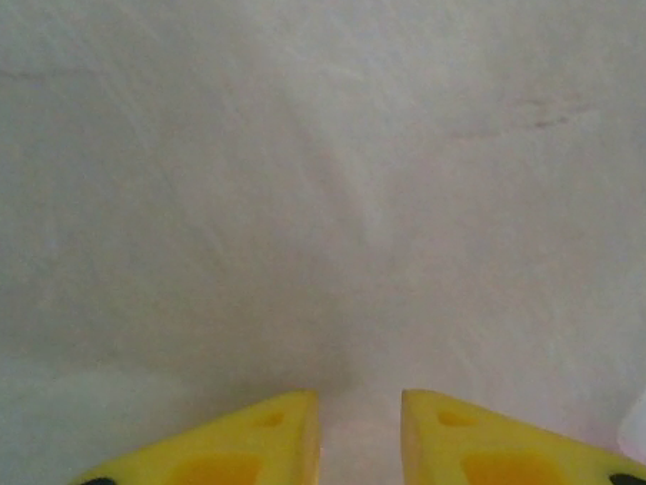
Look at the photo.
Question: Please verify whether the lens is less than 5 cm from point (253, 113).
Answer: Nope.

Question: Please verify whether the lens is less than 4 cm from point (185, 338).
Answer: Nope.

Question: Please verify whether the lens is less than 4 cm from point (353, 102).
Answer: Nope.

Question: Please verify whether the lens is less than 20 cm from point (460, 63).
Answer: Yep.

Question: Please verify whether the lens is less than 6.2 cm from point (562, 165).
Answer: Nope.

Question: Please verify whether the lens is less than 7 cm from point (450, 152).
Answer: Nope.

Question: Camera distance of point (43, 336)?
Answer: Roughly 8.2 cm.

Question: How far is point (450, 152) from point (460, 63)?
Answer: Roughly 1.6 cm.

